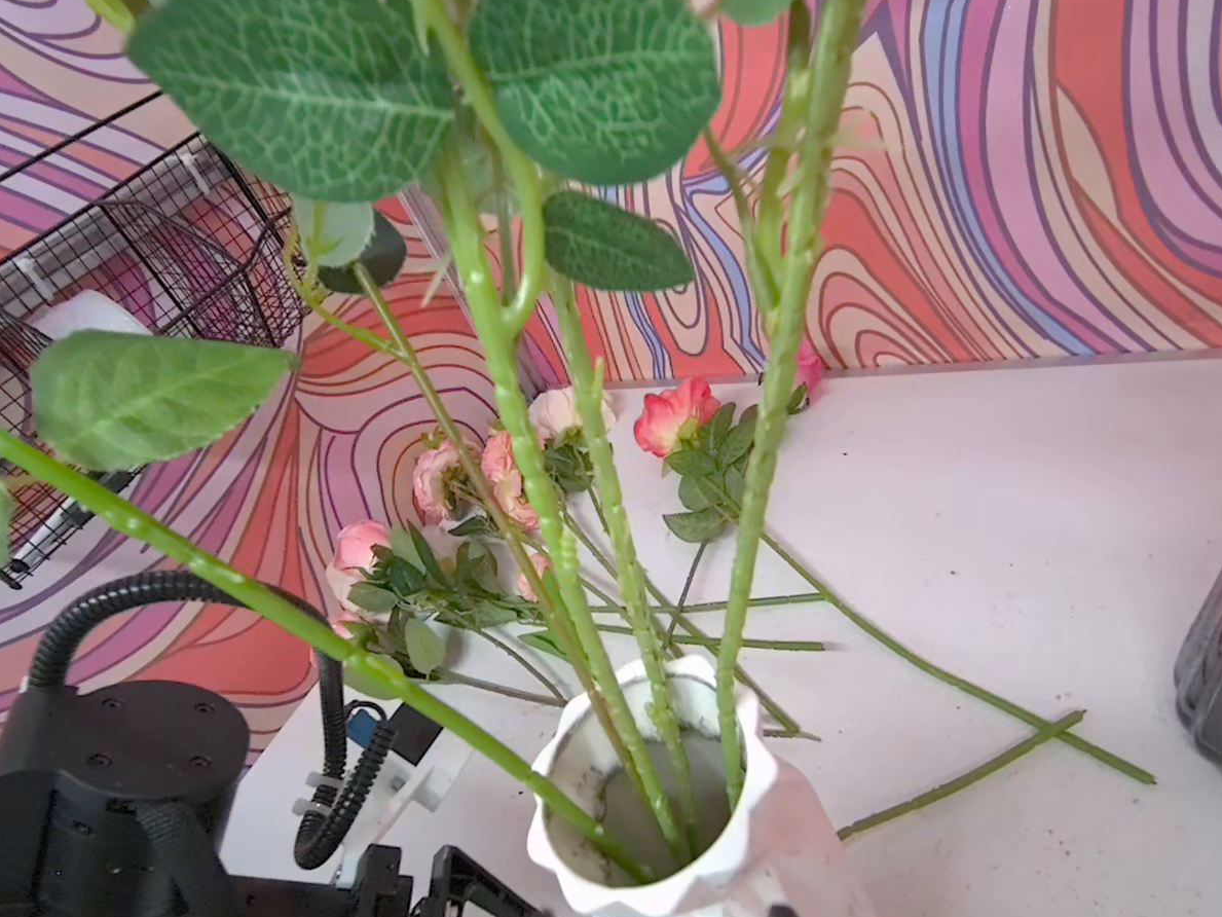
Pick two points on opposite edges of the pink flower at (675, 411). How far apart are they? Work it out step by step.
Physical size ≈ 8.4 cm
Endpoints: (637, 441), (709, 386)
Size in the image = √((709 - 637)² + (441 - 386)²) = 91 px
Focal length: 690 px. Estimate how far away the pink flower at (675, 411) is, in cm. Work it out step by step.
Depth = focal length · physical size / size in the image = 690 · 8.4 / 91 = 63.7 cm
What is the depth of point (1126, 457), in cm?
48.5
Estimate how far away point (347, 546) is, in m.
0.64
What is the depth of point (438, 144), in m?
0.11
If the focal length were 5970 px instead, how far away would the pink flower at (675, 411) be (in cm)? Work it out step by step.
Depth = focal length · physical size / size in the image = 5970 · 8.4 / 91 = 551.1 cm
